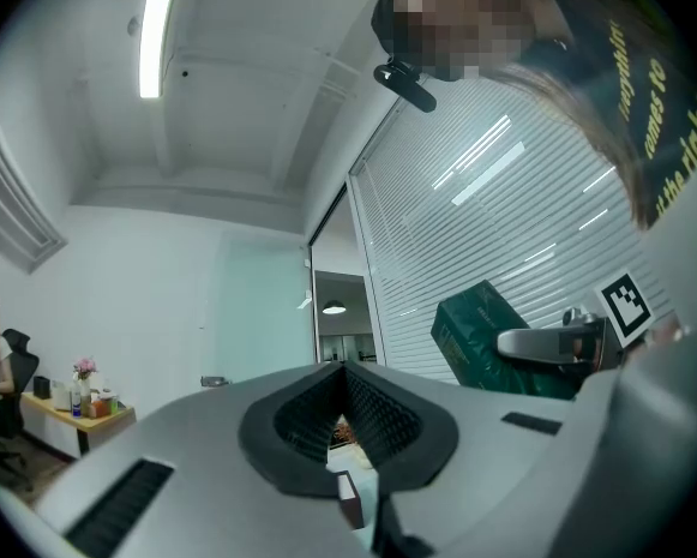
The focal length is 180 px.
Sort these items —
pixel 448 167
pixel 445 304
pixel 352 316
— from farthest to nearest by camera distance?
1. pixel 352 316
2. pixel 448 167
3. pixel 445 304

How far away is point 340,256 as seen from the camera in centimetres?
227.0

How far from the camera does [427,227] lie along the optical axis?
64.0cm

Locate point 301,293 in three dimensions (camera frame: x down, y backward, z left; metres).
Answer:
(0.135, -1.642, 0.433)

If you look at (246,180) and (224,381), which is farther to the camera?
(246,180)

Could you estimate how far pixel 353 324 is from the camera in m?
3.879

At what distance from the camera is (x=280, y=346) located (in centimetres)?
137.3

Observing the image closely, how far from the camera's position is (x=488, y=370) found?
0.453ft

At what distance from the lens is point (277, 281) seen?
1581mm

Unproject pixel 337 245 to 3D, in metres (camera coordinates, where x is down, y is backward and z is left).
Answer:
(-0.436, -2.311, 0.139)

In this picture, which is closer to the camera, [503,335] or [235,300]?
[503,335]

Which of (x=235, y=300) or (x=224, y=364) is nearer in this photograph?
(x=224, y=364)

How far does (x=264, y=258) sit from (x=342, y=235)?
114.2 cm

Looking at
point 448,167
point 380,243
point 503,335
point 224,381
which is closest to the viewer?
point 503,335

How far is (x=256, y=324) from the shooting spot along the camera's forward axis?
1.353m

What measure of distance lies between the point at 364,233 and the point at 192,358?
1511 mm

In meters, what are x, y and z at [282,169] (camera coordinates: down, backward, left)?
(-1.410, -2.033, 0.843)

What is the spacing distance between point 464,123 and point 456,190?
28.3 cm

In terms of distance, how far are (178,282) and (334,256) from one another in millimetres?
1658

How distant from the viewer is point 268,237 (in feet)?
5.627

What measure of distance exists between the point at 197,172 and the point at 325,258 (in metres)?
2.050

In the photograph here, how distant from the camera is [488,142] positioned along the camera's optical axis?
41.1 centimetres

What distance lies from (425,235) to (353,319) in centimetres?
344.4
